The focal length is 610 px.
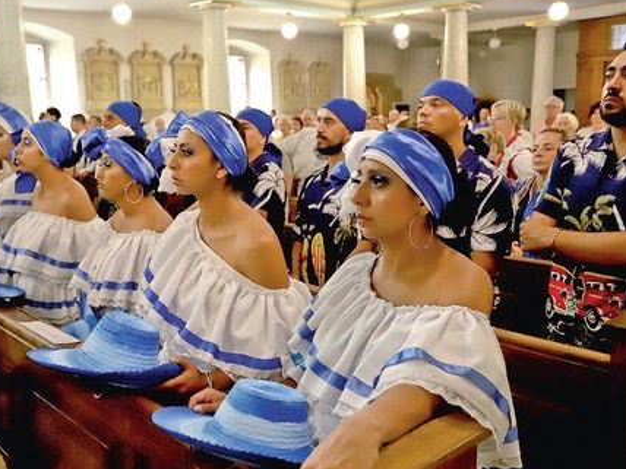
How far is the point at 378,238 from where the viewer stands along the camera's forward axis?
5.49ft

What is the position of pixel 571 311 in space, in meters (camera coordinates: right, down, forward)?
(0.99, 0.30, 2.43)

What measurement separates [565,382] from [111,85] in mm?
13279

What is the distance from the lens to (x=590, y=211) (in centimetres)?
240

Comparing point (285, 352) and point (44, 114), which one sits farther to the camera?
point (44, 114)

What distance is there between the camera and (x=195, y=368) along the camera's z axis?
1977mm

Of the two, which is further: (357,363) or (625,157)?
(625,157)

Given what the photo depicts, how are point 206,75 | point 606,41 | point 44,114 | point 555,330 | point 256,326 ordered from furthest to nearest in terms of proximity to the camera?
point 606,41 > point 206,75 > point 44,114 > point 555,330 > point 256,326

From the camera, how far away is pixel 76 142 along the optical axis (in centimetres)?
502

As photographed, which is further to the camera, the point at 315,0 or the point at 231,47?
the point at 231,47

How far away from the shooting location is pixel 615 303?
2335 mm

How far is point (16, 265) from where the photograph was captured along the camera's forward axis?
10.6 ft

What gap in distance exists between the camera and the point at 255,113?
4.22 metres

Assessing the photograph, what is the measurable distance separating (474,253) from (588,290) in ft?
1.42

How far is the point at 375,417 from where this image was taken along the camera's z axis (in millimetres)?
1260

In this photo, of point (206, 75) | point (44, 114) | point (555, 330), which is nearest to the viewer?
point (555, 330)

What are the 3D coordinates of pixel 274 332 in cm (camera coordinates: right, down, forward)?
(-13, 34, 209)

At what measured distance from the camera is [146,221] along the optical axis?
9.74ft

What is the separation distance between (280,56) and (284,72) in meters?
0.45

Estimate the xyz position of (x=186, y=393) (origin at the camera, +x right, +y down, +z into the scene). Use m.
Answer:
(-0.40, 0.51, 1.93)

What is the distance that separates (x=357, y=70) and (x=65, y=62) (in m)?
6.48

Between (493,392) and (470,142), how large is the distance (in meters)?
1.91

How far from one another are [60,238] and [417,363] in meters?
2.47
